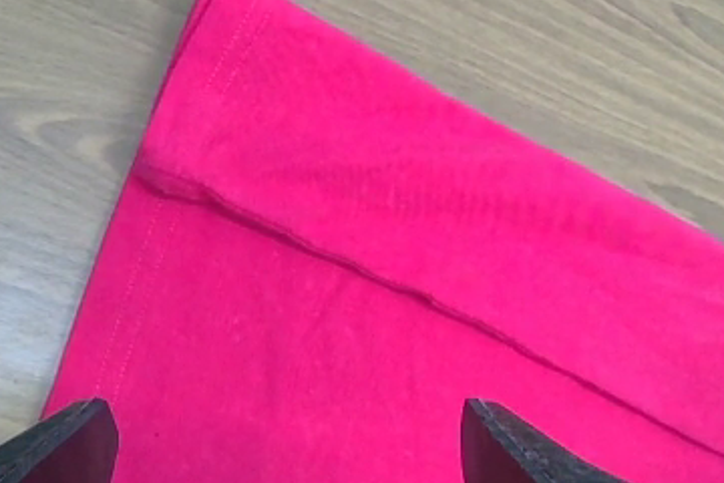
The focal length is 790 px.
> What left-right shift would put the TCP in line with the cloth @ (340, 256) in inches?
The lateral shift required before the jaws line up with the cloth @ (340, 256) is 0.6 inches to the right.
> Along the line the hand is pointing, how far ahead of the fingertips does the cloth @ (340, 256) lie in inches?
The approach depth from the fingertips to the cloth @ (340, 256) is about 5.3 inches.
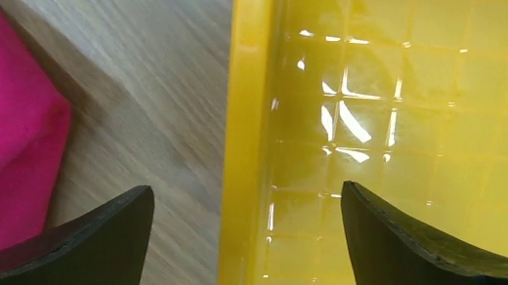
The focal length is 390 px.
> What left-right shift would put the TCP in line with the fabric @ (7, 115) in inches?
The lateral shift required before the jaws line up with the fabric @ (7, 115) is 3.6 inches to the left.
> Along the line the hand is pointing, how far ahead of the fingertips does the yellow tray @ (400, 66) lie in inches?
The approach depth from the fingertips to the yellow tray @ (400, 66) is about 2.5 inches.
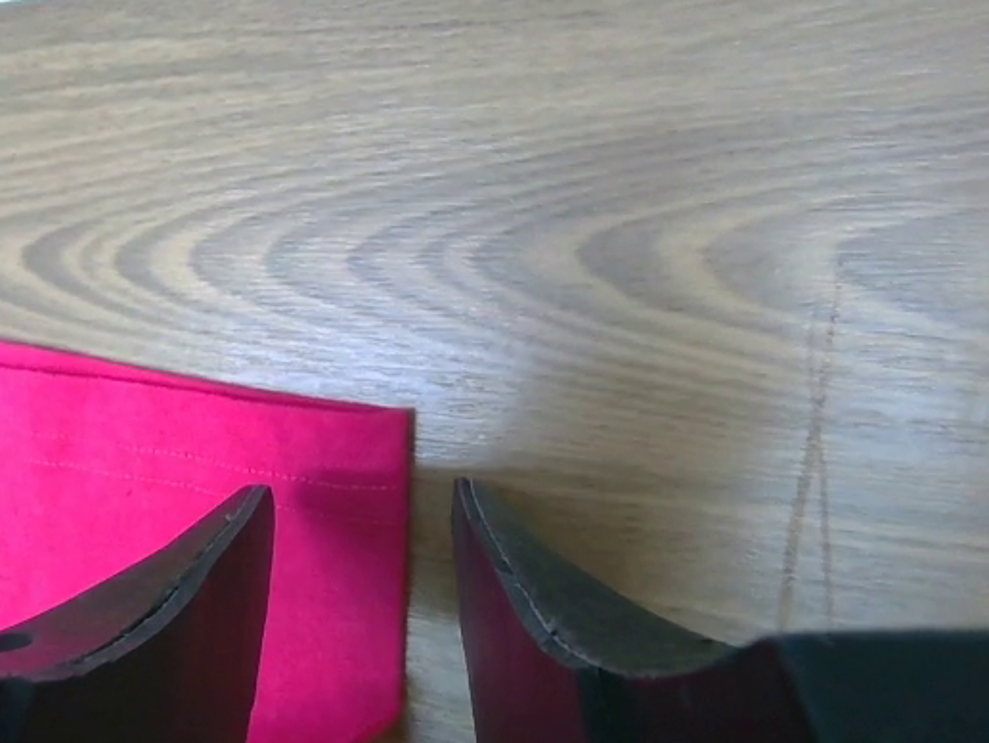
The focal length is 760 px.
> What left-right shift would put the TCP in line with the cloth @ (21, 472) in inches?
The lateral shift required before the jaws line up with the cloth @ (21, 472) is 3.5 inches to the left.
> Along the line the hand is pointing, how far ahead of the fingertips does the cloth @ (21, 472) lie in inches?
The approach depth from the fingertips to the cloth @ (21, 472) is about 1.2 inches.
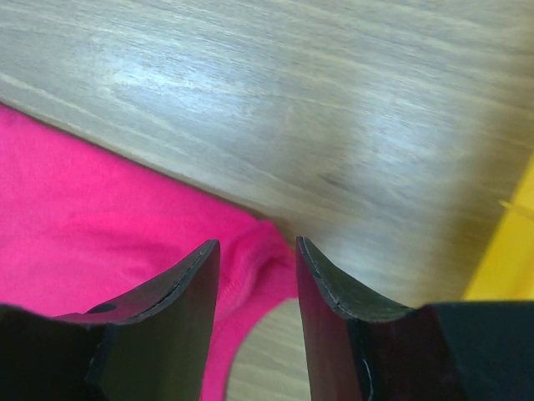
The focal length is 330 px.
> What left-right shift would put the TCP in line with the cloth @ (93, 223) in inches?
The lateral shift required before the jaws line up with the cloth @ (93, 223) is 4.2 inches to the left.
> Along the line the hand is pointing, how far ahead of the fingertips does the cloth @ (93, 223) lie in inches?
The approach depth from the fingertips to the cloth @ (93, 223) is about 1.7 inches.
